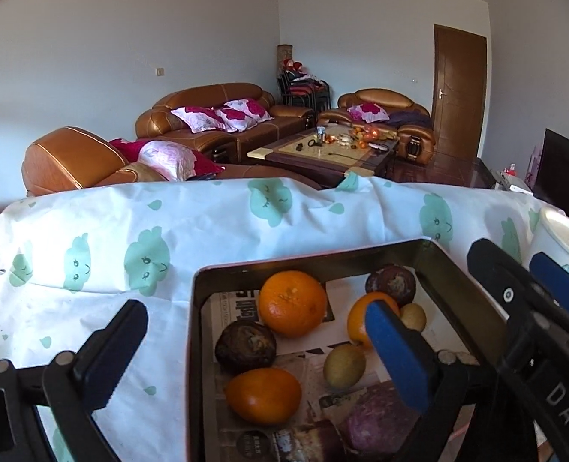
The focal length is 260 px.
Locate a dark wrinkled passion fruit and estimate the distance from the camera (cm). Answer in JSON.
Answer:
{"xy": [245, 346], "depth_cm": 14.7}

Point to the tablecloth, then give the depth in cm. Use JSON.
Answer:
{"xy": [100, 243], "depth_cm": 21.2}

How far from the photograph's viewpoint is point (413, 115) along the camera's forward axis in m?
2.931

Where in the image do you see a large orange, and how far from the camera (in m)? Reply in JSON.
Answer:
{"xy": [293, 302], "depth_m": 0.165}

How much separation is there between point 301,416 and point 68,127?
1492mm

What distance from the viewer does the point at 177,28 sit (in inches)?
82.01

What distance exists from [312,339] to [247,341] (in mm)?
53

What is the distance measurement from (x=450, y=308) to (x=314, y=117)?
3669 millimetres

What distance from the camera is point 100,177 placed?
861 mm

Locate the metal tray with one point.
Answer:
(194,362)

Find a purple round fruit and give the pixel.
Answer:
[378, 421]

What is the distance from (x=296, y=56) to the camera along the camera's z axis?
3.725 meters

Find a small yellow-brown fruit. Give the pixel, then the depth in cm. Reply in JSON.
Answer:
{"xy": [413, 315], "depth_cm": 16.5}

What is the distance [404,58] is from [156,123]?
11.781 ft

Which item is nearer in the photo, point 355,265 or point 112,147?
point 355,265

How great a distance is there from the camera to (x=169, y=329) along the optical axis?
178mm

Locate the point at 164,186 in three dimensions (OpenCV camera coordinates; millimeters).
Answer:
(-119, -45, 241)

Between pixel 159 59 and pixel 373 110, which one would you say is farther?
pixel 373 110

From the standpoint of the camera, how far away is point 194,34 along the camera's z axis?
7.545ft

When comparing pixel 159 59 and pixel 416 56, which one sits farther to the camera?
pixel 416 56

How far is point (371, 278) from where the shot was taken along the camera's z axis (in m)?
0.195

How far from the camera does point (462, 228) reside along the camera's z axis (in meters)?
0.234

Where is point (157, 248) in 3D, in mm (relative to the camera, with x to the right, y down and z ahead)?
(-112, 16, 212)
